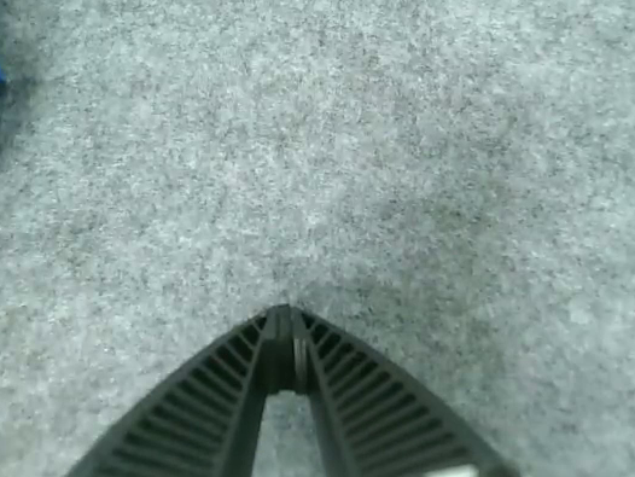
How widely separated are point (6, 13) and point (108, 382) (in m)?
0.126

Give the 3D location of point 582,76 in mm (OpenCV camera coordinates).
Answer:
(90, -55, 185)

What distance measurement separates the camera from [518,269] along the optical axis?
0.165 m

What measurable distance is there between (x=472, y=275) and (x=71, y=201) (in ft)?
0.400

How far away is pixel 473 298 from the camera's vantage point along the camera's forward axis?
6.35 inches

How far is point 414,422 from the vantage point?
0.091 meters

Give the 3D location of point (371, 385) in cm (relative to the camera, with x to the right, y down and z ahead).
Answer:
(1.0, 2.7, 10.1)

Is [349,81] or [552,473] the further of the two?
[349,81]

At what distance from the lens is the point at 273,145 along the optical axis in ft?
0.566

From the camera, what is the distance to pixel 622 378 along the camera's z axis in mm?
157

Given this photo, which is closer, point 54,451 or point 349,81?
point 54,451

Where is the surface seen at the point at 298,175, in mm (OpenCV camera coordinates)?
(-6, -20, 170)

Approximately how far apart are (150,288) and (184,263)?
1.2cm

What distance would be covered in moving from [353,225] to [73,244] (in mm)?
83

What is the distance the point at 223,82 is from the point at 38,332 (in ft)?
0.306

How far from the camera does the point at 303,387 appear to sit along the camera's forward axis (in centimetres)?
11.9

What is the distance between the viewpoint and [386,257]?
164 millimetres

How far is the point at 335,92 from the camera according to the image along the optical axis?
0.179 meters

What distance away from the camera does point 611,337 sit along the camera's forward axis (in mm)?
160

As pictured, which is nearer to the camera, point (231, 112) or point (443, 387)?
point (443, 387)

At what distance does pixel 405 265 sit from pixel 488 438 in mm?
53
